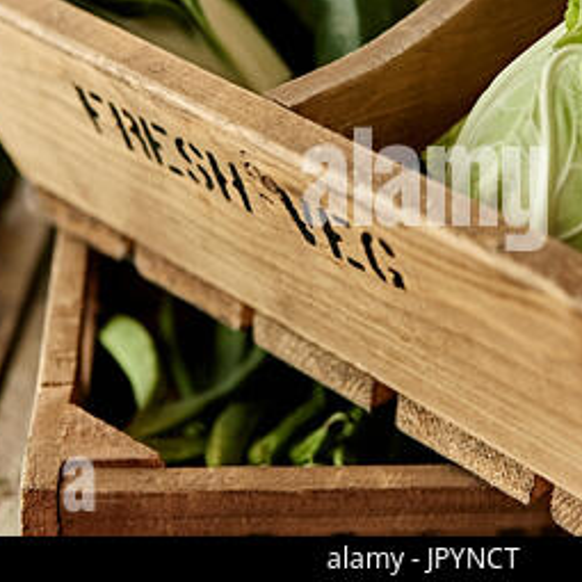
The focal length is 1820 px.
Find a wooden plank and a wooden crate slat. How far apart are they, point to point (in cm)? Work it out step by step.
Wooden plank: at (503, 30), depth ≈ 93.4 cm
Wooden crate slat: at (300, 503), depth ≈ 86.1 cm
Difference in the image plane ≈ 25.1 cm
Depth difference = 93.4 - 86.1 = 7.3 cm
Distance = sqrt(difference in the image plane^2 + depth difference^2) = sqrt(25.1^2 + 7.3^2) = 26.1 cm
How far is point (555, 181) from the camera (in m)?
0.783
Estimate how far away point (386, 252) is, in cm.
78.0
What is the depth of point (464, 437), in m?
0.841
